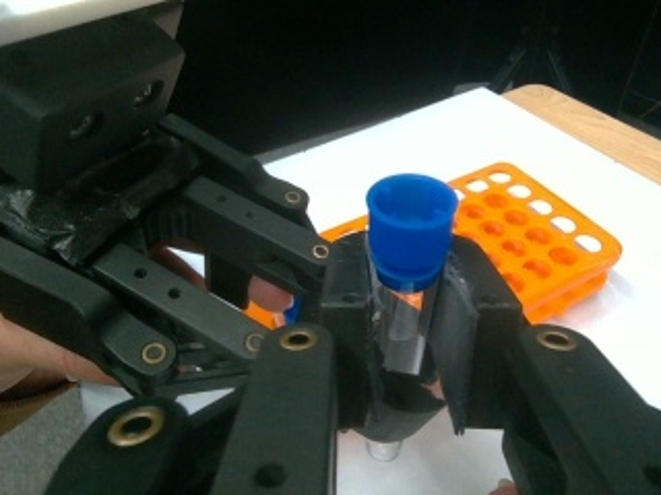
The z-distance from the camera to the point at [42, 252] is 11.1 cm.
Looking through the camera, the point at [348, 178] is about 45.4 cm away.
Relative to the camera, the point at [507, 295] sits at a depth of 7.4 cm.
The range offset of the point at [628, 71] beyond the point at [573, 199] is 88.0 cm.
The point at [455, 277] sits 8.1 cm from the camera.
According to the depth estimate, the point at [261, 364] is 6.6 cm from the camera.
